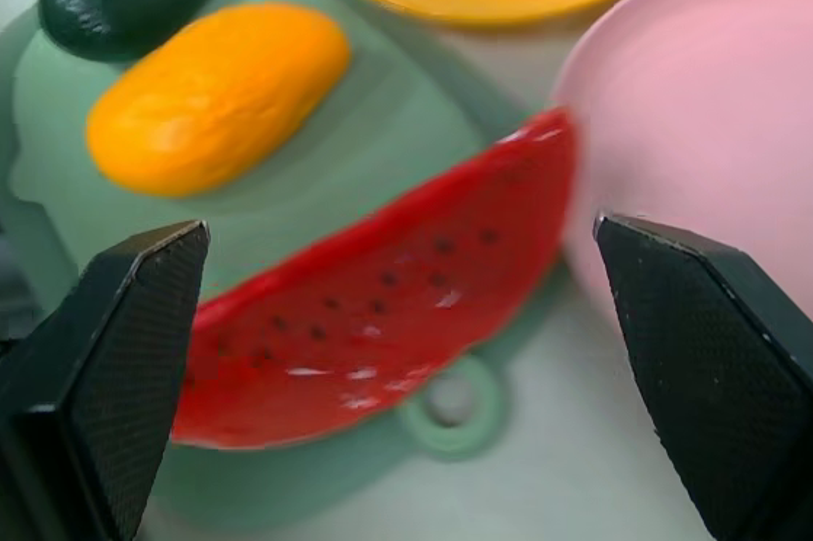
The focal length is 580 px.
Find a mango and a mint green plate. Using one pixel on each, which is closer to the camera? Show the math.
Mango: at (201, 109), depth ≈ 21.2 cm
Mint green plate: at (410, 112), depth ≈ 25.5 cm
Compare the depths: 21.2 < 25.5
Answer: mango
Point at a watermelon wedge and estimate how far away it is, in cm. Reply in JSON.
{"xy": [320, 342], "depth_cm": 17.5}
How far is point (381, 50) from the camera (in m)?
0.272
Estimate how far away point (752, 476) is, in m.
0.063
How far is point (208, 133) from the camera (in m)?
0.212
